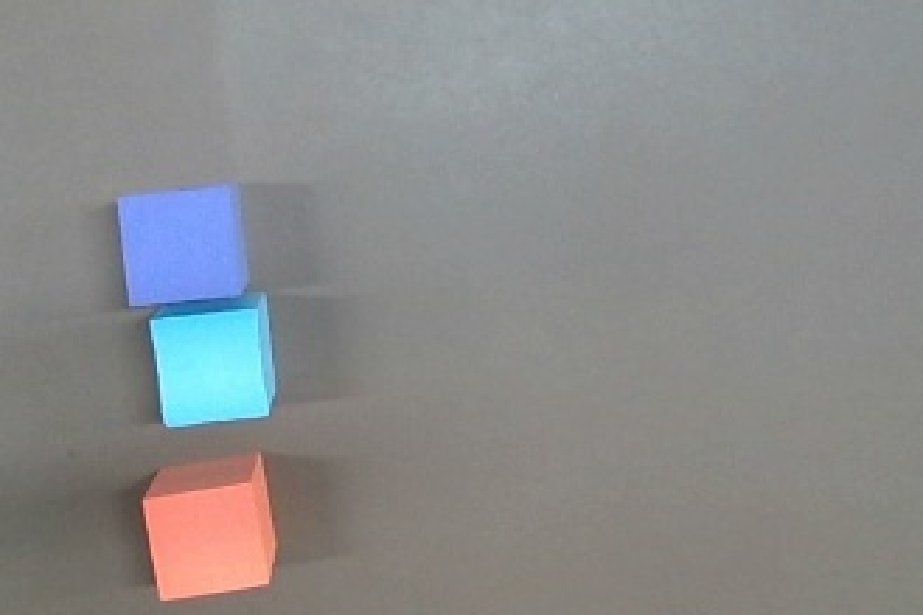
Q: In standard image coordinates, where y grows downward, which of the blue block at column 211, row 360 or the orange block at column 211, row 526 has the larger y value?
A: The orange block
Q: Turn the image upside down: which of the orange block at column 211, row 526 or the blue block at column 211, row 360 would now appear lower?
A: The blue block
